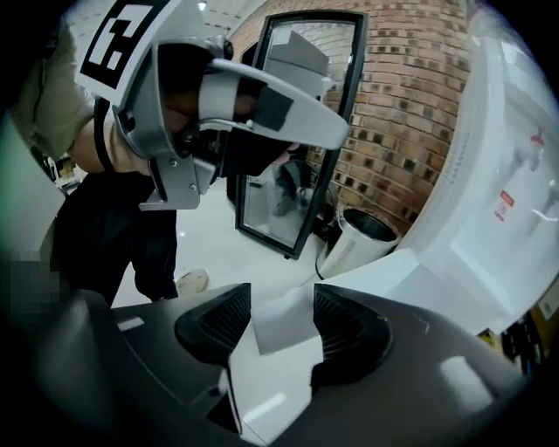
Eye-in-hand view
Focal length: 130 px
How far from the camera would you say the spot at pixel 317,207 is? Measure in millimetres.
464mm

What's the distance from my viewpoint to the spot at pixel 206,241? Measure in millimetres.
610mm

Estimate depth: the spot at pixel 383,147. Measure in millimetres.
440mm

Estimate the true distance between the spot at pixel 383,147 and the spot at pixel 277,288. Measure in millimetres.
754mm

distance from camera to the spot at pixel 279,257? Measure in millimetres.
617mm

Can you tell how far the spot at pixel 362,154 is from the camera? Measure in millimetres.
522mm

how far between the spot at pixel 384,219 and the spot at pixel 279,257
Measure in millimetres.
528mm

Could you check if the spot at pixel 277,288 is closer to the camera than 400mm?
no

